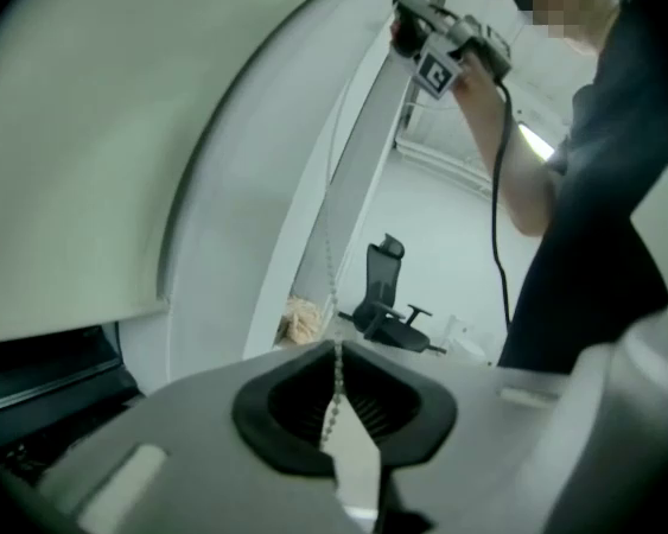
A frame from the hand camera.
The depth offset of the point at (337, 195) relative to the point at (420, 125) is -2.5 ft.
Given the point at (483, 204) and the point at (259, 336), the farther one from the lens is the point at (483, 204).
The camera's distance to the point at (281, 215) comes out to 0.6 ft.
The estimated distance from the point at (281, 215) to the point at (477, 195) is 9.7 ft.
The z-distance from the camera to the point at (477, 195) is 6.7 ft.
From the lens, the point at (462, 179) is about 6.5 ft away.
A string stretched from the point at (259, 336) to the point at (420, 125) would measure 8.7 ft.
